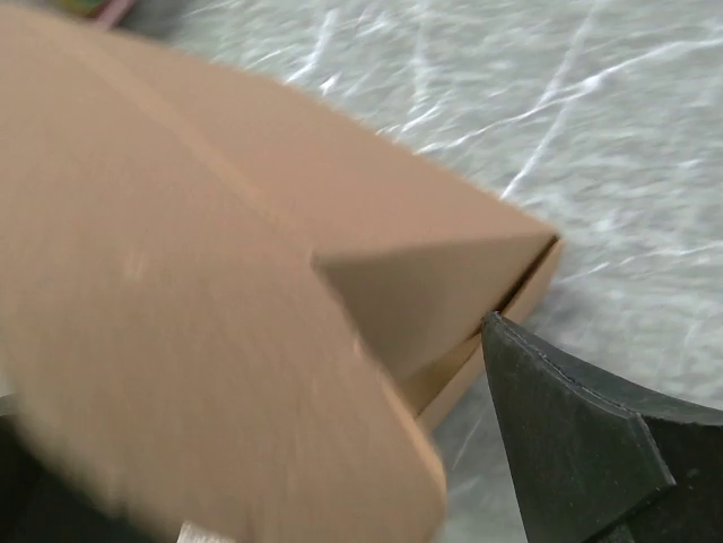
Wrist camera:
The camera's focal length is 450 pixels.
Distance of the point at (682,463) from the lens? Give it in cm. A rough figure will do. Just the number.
5

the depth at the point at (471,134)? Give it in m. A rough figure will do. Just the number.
0.36

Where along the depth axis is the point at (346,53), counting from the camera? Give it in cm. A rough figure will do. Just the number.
45

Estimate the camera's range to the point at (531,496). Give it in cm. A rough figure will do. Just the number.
11

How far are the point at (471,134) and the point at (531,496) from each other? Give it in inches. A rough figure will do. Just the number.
12

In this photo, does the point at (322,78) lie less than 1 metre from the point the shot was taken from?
Yes

